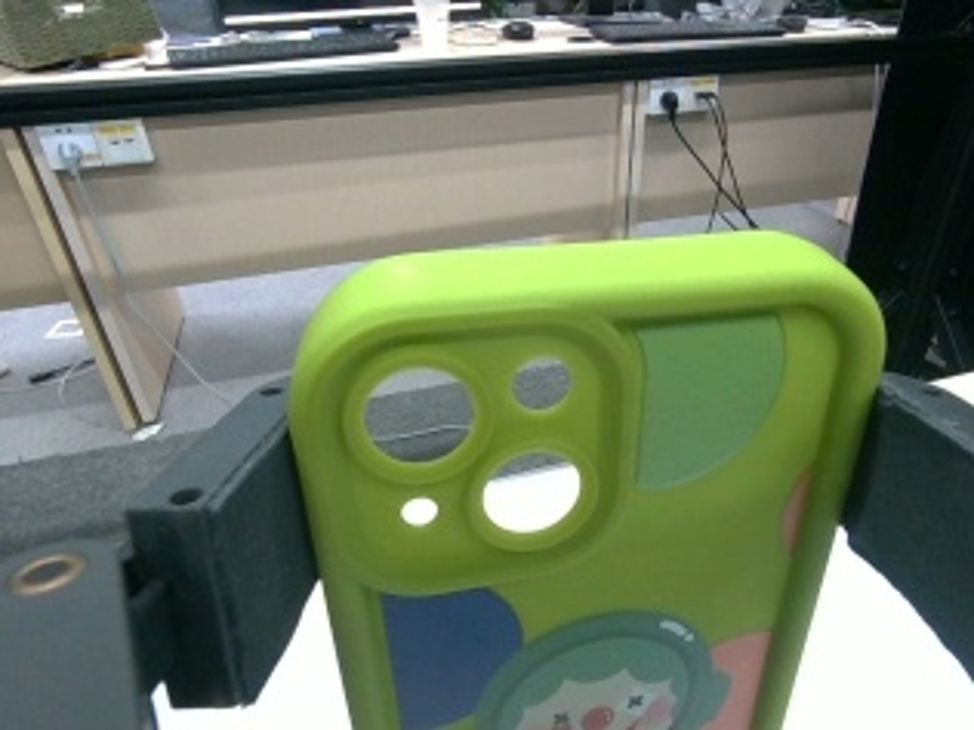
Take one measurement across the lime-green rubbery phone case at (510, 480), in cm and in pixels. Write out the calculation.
True span ≈ 7.3 cm
Endpoints: (303, 480), (846, 480)
Span in pixels = 846 − 303 = 543 px
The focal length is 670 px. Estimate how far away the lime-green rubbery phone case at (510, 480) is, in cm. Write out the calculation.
Distance from the camera = focal length × true span / span in pixels = 670 × 7.3 / 543 = 9.0 cm
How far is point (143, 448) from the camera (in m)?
1.526
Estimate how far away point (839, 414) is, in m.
0.090
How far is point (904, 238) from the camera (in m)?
1.347
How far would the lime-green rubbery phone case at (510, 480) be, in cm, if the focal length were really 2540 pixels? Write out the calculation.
Distance from the camera = focal length × true span / span in pixels = 2540 × 7.3 / 543 = 34.1 cm
